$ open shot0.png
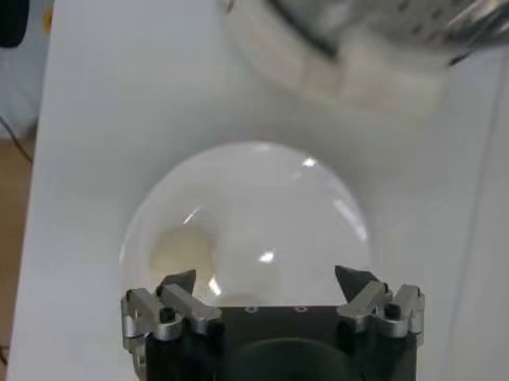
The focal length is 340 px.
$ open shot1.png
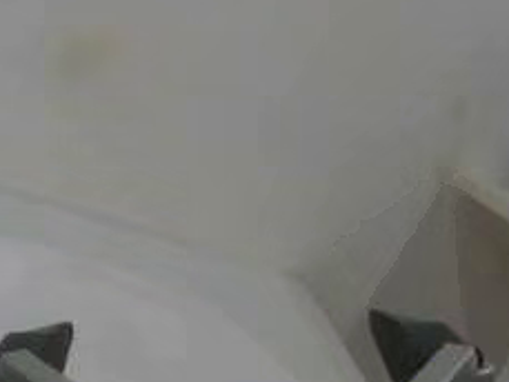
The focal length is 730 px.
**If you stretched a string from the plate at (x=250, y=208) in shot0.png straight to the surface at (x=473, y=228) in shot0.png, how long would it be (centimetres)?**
34.4 centimetres

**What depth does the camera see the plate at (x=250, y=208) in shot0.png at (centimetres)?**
42.5 centimetres

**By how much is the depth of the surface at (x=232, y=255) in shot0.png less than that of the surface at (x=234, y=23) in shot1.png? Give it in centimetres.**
25.6 centimetres

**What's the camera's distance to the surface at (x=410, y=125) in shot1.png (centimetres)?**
74.5 centimetres

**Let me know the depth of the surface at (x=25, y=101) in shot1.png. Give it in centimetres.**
66.0 centimetres

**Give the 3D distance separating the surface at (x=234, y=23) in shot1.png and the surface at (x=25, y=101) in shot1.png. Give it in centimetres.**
20.7 centimetres

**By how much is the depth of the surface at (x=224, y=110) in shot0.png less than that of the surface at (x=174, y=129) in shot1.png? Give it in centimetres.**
28.2 centimetres

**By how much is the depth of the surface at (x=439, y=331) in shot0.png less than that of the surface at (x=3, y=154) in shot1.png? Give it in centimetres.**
15.7 centimetres

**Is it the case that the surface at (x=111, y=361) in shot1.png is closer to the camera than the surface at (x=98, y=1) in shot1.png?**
yes

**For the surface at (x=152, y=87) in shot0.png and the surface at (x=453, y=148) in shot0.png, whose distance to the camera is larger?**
the surface at (x=453, y=148) in shot0.png

